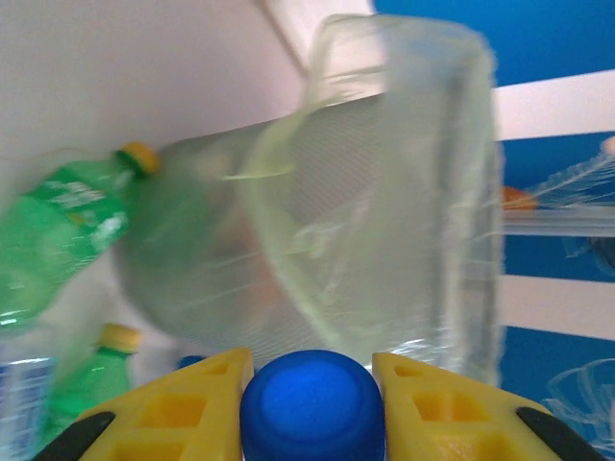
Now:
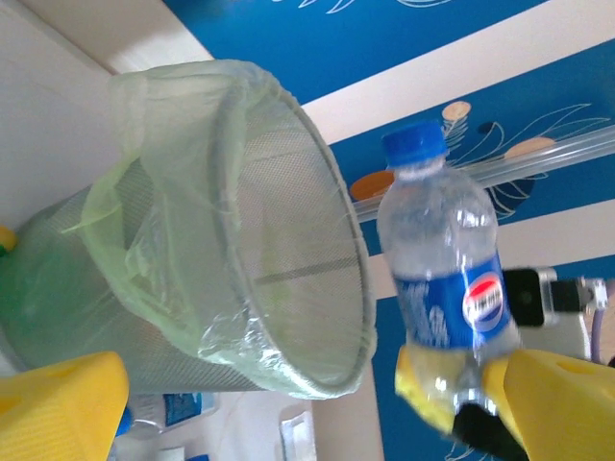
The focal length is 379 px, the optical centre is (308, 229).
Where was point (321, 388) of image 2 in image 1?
hidden
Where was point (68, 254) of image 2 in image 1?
[213, 198]
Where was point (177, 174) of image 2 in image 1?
[411, 154]
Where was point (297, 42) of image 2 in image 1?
[478, 22]
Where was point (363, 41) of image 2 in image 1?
[557, 37]
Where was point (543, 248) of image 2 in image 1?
out of view
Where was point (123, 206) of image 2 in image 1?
[298, 166]
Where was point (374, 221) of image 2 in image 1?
hidden
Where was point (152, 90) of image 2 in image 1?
[388, 41]
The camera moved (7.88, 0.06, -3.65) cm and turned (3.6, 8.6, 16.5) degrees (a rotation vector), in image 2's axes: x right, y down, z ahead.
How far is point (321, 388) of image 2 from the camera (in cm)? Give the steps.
In image 1: hidden, so can't triangulate
Depth ≈ 25.3 cm
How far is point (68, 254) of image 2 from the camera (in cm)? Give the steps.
In image 1: (213, 198)
Lens distortion: small
Corrected for the turn = (213, 198) rotated by (-3.6, -8.6, -16.5) degrees = (149, 259)
Shift in x = 149 − 68 = 81 px
Pixels from centre = 149 − 308 = -159 px
Depth = (focal length × move right − pixels from centre × move ahead) ÷ shift = (379 × 7.88 − (-159) × (-3.65)) ÷ 81 = (2986.52 − 580.35) ÷ 81 = 2406.17 ÷ 81 = 29.7 cm
